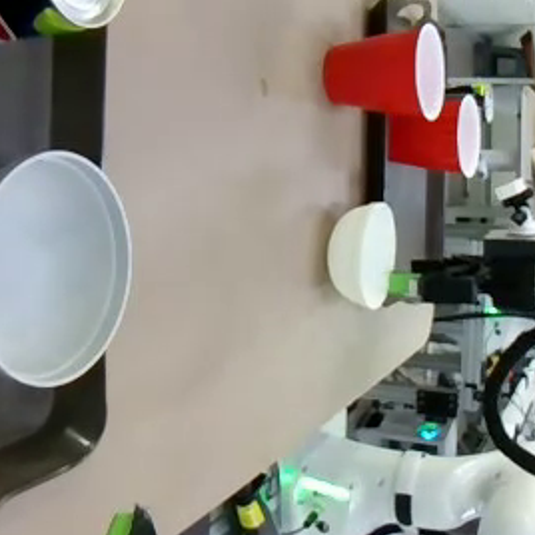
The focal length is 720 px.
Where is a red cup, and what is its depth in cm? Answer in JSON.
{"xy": [386, 72], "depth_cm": 69.4}
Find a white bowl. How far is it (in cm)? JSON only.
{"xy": [34, 266], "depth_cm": 36.6}
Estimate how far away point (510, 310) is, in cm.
77.1
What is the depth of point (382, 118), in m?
0.849
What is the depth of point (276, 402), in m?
0.674
